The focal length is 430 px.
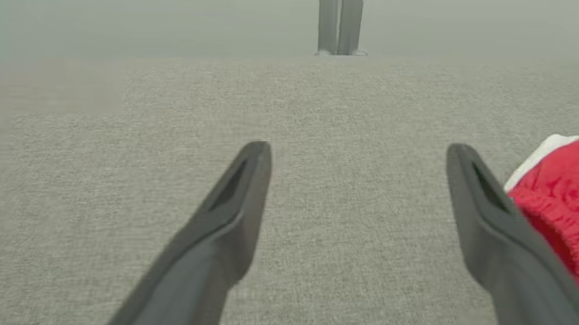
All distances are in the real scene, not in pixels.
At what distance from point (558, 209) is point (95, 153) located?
27.5 centimetres

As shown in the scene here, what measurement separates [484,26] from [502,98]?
0.479 m

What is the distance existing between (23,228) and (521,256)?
254 mm

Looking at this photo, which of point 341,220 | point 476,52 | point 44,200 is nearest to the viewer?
point 341,220

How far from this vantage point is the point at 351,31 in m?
0.747

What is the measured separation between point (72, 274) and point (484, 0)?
0.759m

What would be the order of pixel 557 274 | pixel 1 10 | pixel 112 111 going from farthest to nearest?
1. pixel 1 10
2. pixel 112 111
3. pixel 557 274

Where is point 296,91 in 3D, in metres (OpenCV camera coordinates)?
(0.006, -0.061, 0.363)

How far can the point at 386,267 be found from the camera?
218 millimetres

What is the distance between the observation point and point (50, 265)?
0.744 feet

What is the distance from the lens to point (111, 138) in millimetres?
309

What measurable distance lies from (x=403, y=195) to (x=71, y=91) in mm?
285

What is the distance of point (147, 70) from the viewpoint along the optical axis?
40.4 cm

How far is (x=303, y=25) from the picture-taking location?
0.732 meters

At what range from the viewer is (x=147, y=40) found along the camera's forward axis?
0.730 m

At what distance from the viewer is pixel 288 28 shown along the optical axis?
733mm

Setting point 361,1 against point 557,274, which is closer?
point 557,274

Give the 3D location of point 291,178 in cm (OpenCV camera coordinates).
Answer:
(0.2, 0.9, 27.1)

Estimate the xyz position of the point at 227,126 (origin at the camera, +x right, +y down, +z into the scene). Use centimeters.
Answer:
(-4.5, -2.7, 31.8)

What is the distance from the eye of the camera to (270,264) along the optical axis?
8.73 inches

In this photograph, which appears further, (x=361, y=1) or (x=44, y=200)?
(x=361, y=1)

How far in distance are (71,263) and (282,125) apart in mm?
157

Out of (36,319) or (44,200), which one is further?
(44,200)
